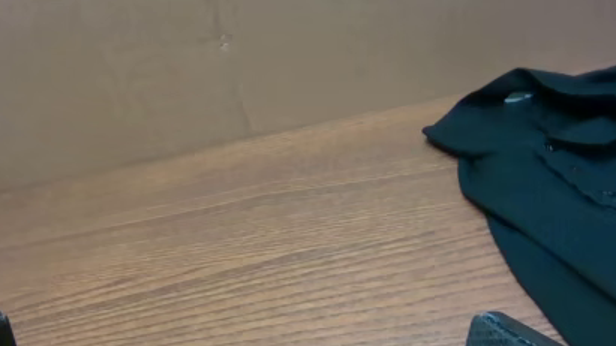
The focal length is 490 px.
The spot at pixel (180, 183) from the spot at pixel (541, 328), distance?
Options: 399 millimeters | 221 millimeters | 123 millimeters
-> 399 millimeters
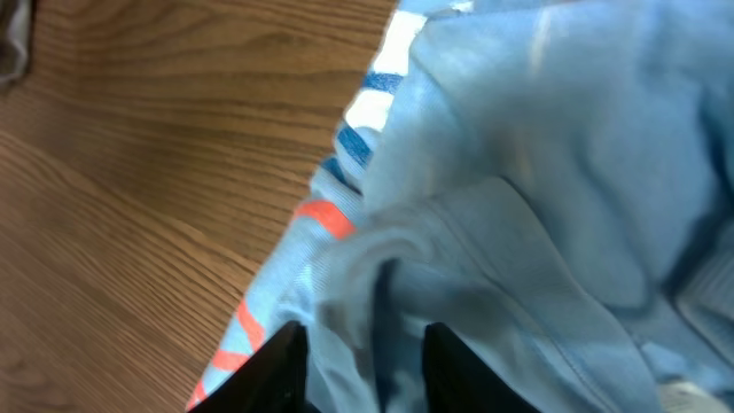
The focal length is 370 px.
The spot at pixel (36, 117) from the spot at pixel (283, 195), distance?
Options: 422 millimeters | 61 millimeters | 221 millimeters | 116 millimeters
-> 221 millimeters
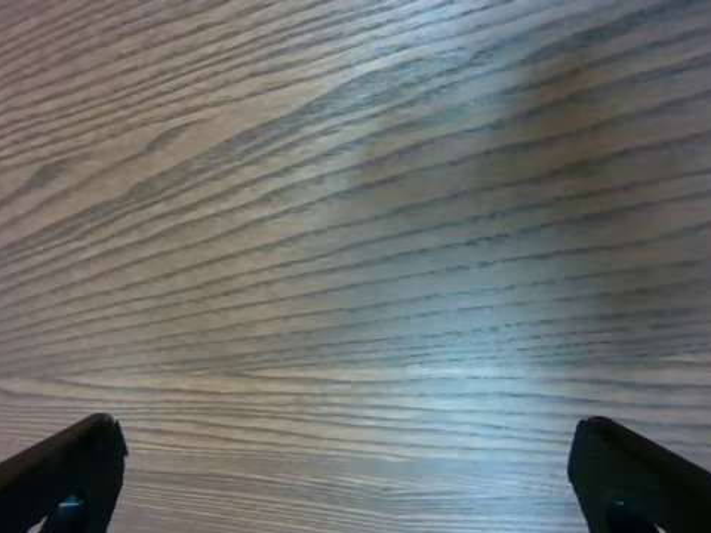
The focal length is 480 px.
The spot at pixel (181, 213) from the spot at pixel (563, 427), distance?
Options: 322 millimeters | 186 millimeters
-> 186 millimeters
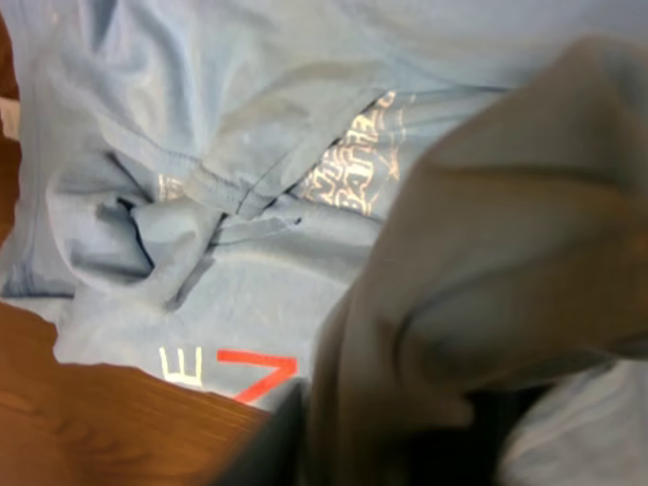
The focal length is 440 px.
The spot at pixel (582, 97) from the spot at pixel (439, 227), distance?
Options: 67 millimeters | 213 millimeters | 120 millimeters
-> 67 millimeters
